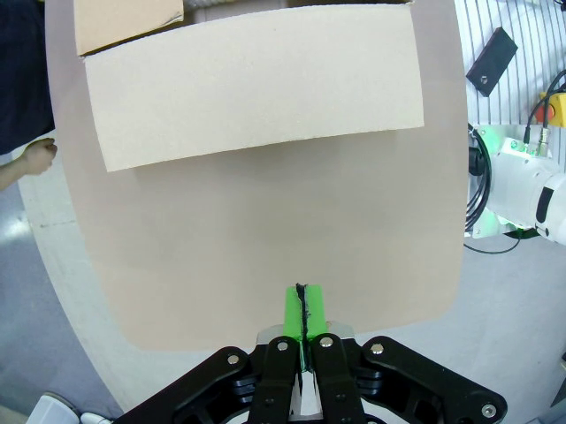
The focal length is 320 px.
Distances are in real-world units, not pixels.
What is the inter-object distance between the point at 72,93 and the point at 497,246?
1555 mm

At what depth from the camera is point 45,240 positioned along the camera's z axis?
1356 mm

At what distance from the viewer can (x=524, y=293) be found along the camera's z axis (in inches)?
55.64

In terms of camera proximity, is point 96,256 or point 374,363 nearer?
point 374,363

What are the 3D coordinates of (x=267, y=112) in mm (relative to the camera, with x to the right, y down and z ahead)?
(-19, -109, 294)

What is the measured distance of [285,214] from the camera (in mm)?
439

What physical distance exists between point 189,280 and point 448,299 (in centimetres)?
43.9

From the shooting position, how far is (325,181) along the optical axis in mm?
424

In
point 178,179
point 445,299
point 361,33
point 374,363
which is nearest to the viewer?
point 374,363

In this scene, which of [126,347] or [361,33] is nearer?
[361,33]

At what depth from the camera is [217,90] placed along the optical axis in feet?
0.931

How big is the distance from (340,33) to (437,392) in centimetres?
29.8

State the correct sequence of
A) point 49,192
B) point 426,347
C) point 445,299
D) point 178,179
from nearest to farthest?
point 178,179
point 445,299
point 49,192
point 426,347

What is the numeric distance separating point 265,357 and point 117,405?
251.1cm

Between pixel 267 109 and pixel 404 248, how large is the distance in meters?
0.300

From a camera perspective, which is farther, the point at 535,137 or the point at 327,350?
the point at 535,137

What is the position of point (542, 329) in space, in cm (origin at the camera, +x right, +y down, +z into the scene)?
(168.7, 68.5, 154.5)

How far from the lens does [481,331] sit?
1492 mm

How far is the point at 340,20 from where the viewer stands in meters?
0.260

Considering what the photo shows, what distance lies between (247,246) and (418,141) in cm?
28.4

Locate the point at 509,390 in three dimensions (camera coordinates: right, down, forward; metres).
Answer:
(1.702, 1.265, 1.778)

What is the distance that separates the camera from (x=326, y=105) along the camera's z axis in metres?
0.292

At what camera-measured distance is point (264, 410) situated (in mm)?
83
